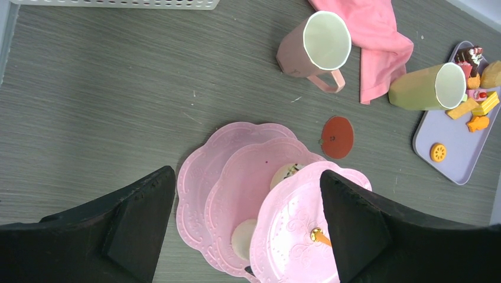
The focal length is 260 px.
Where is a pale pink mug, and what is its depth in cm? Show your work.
Pixel: (315, 46)
Endpoints: (289, 33), (346, 60)
Size in pixels = √((346 − 289)² + (60 − 33)²) = 63 px
Real size ≈ 9.4 cm
Depth = focal length × real size ÷ size in pixels = 260 × 9.4 ÷ 63 = 38.8 cm
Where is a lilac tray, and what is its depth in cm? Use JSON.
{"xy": [442, 130], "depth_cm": 61.0}
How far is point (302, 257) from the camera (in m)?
0.259
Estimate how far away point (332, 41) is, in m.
0.389
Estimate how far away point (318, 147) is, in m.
0.500
